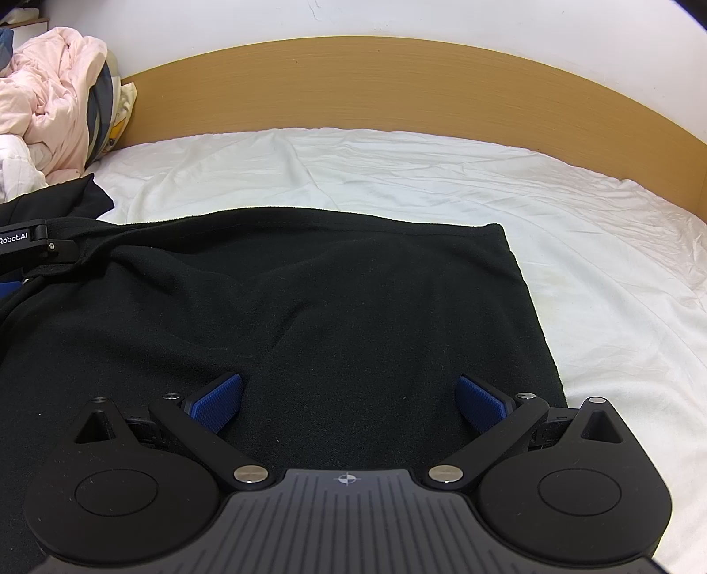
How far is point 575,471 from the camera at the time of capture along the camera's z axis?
1.94 inches

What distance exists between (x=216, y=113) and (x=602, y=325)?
0.672 metres

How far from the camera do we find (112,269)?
18.9cm

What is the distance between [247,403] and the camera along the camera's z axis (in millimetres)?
121

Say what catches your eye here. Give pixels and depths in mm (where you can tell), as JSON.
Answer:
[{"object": "black garment", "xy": [336, 300], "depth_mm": 171}, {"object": "wooden headboard", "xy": [398, 88], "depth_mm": 494}, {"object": "white bed sheet", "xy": [575, 247]}]

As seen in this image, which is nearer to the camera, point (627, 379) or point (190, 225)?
point (627, 379)

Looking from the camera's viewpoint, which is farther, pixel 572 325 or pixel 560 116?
pixel 560 116

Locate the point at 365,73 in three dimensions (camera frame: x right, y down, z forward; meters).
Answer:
(0.022, -0.409, 0.481)

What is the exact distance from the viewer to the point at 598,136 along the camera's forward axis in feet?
1.609

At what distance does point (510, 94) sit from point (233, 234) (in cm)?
58.0

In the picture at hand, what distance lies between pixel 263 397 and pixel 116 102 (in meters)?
0.755

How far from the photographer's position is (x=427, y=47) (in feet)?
1.455

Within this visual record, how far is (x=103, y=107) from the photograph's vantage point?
17.96 inches

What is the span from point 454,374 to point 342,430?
52 millimetres

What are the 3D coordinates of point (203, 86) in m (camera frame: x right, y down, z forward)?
(-0.289, -0.420, 0.487)

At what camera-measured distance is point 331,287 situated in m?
0.178

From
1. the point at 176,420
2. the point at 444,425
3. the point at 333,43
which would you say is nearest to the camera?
the point at 176,420

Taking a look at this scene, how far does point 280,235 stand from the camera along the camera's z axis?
217 mm
